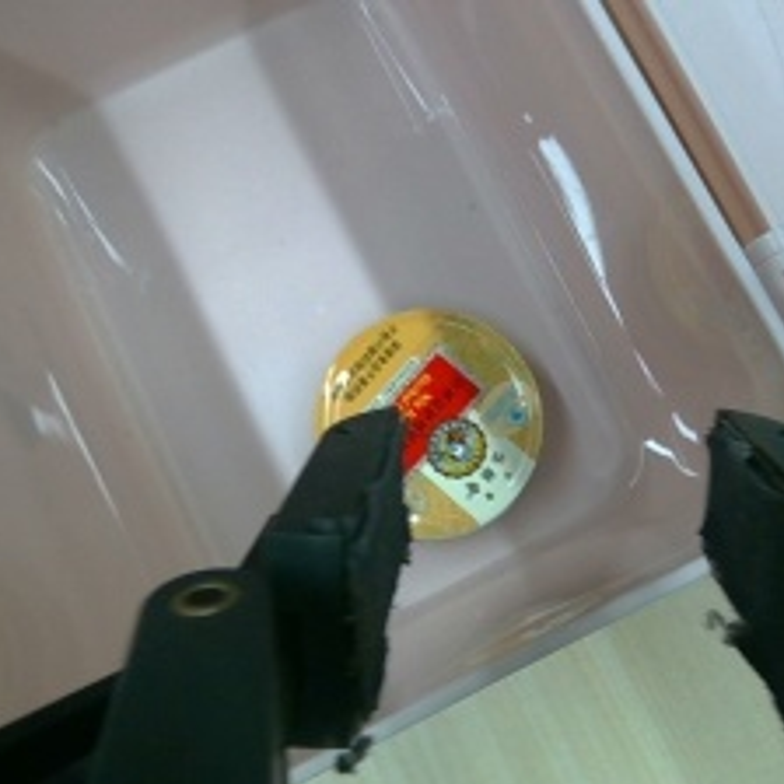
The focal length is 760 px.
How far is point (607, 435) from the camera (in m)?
0.25
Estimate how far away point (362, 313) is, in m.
0.26
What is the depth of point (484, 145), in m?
0.26
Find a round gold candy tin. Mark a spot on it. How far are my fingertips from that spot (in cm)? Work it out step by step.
Where the fingertips would meet: at (549, 463), depth ≈ 11.2 cm
Round gold candy tin: at (425, 362), depth ≈ 23.0 cm
Forward = object depth − fingertip depth = 23.0 − 11.2 = 11.8 cm
Right of the fingertips ≈ -2.8 cm
Down from the fingertips ≈ -2.4 cm
Total distance = √(forward² + right² + down²) = √(11.8² + (-2.8)² + (-2.4)²) = 12.4 cm
